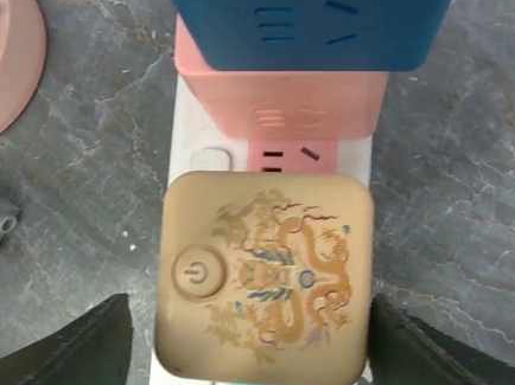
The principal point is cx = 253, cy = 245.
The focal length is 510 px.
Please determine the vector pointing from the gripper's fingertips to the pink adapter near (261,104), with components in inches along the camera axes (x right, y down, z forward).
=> (0.2, -2.4, 0.4)
